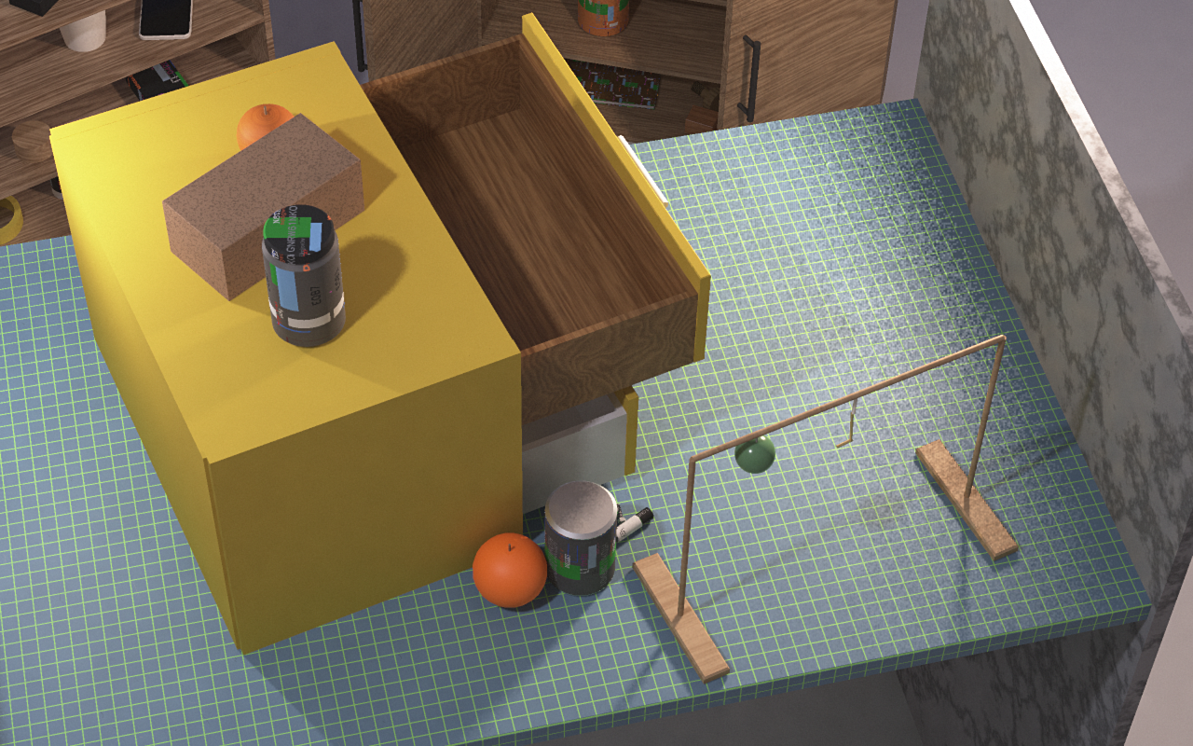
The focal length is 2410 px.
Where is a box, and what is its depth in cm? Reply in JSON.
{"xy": [253, 192], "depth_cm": 233.7}
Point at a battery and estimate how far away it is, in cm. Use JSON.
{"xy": [634, 523], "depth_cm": 256.8}
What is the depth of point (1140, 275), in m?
2.408
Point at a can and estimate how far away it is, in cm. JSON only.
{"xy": [581, 537], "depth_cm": 244.1}
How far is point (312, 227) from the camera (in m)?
2.228
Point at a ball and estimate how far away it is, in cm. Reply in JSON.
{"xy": [755, 455], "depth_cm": 231.9}
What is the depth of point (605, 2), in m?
4.091
